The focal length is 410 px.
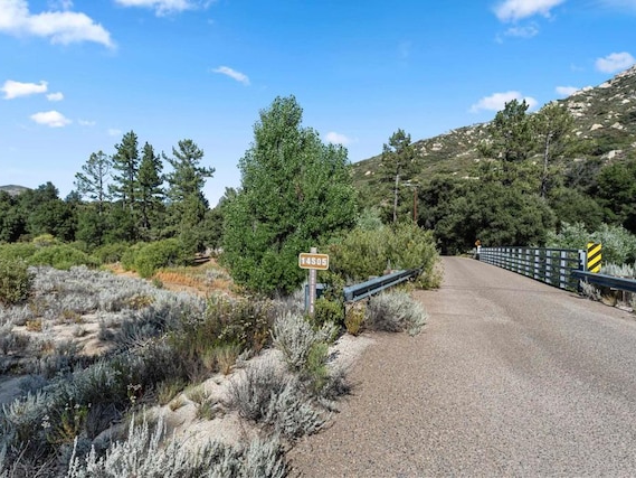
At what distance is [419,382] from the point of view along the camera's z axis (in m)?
5.06

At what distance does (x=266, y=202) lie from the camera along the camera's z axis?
58.9 feet

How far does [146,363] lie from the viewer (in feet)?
16.2

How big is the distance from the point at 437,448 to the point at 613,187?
2431 inches

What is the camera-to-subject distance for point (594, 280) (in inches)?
473

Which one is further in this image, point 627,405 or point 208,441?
point 627,405

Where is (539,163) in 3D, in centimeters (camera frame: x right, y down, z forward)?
(3107, -1053, 5884)

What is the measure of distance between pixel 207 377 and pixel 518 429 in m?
3.34

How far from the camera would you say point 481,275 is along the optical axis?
20051 millimetres

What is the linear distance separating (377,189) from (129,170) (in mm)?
41977

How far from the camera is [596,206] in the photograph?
52.0 meters

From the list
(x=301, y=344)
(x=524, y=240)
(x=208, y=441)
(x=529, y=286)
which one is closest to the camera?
(x=208, y=441)

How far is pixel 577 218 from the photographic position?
2030 inches

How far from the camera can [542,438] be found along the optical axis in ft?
12.1

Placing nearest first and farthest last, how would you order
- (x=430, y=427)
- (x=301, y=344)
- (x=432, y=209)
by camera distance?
1. (x=430, y=427)
2. (x=301, y=344)
3. (x=432, y=209)

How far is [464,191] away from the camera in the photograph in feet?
217

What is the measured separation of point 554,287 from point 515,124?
47874 mm

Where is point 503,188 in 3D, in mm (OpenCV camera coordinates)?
(24158, -6563, 54452)

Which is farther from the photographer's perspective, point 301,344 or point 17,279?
point 17,279

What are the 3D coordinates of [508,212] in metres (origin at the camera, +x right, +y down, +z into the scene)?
(23.10, -3.27, 50.86)

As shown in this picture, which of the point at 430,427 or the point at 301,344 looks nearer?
the point at 430,427

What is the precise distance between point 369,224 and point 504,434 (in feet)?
97.6

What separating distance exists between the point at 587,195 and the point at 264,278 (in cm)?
5796
